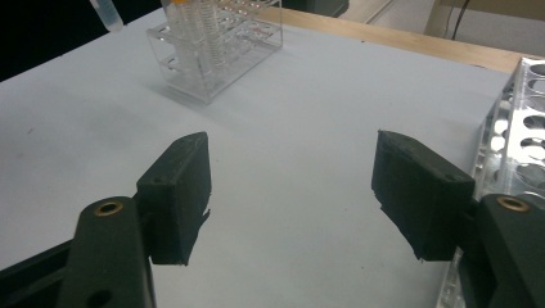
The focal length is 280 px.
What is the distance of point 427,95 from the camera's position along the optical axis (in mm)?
313

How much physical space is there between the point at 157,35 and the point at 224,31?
2.90 inches

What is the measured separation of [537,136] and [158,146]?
11.91 inches

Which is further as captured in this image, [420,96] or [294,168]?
[420,96]

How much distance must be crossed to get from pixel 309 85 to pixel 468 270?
0.973ft

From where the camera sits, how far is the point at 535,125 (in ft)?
0.570

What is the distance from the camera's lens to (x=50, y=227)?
232 millimetres

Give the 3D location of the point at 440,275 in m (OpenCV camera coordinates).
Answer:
(0.113, 0.082, 0.187)

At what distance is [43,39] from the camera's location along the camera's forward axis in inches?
21.98

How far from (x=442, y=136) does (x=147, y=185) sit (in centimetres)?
28.2

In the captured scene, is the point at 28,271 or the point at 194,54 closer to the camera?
the point at 28,271

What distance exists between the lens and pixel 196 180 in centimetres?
8.5

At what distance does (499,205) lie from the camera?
2.56 inches

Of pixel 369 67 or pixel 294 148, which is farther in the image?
pixel 369 67

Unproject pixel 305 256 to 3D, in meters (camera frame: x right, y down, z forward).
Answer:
(0.024, 0.074, 0.203)

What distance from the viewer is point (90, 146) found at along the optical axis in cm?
29.6

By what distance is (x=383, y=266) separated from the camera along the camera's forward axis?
19.4 centimetres
